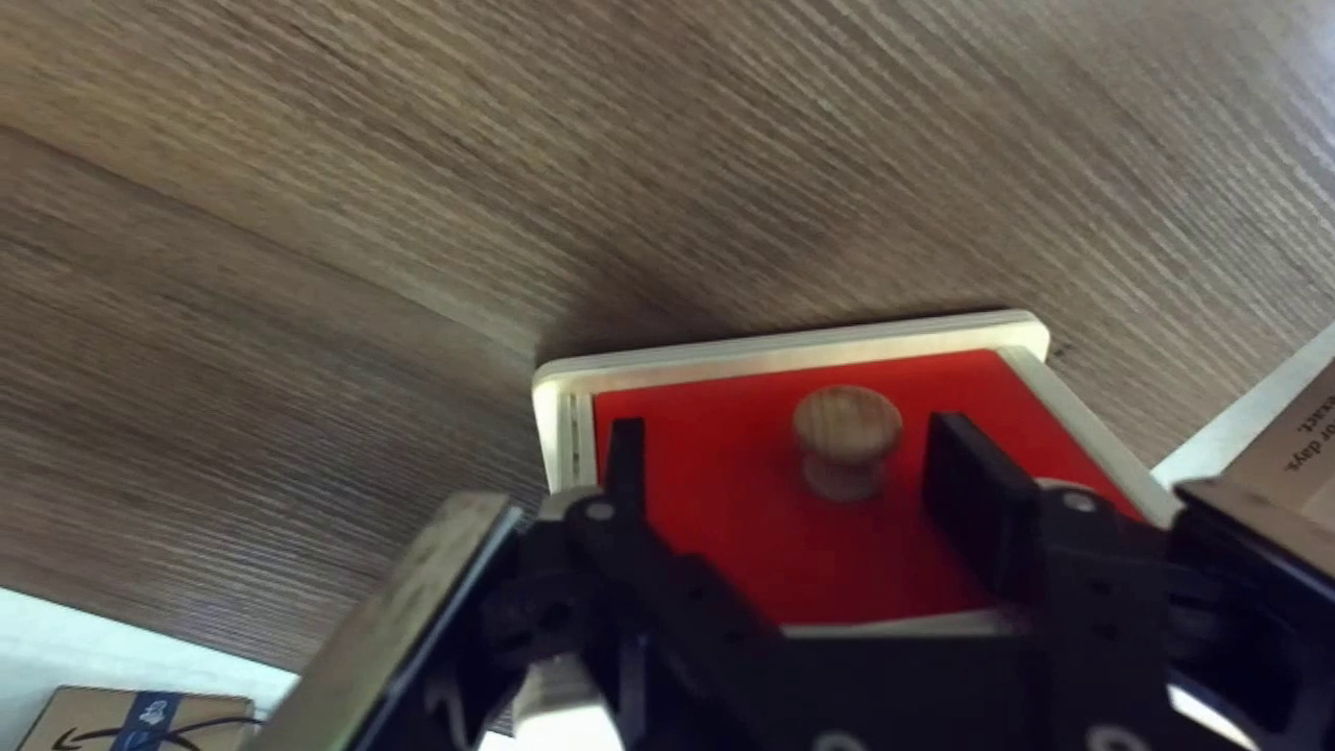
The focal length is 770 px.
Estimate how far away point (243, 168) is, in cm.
18.8
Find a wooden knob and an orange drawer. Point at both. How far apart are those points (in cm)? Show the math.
Wooden knob: pixel (847, 424), depth ~ 17.2 cm
Orange drawer: pixel (751, 510), depth ~ 17.0 cm
Gap across the image ~ 2.9 cm
Depth gap = 17.2 - 17.0 = 0.2 cm
Total distance = sqrt(gap across the image**2 + depth gap**2) = sqrt(2.9**2 + 0.2**2) = 2.9 cm
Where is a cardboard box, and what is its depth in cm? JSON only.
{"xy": [99, 711], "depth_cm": 105.5}
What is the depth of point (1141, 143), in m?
0.204
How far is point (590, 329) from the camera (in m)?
0.220
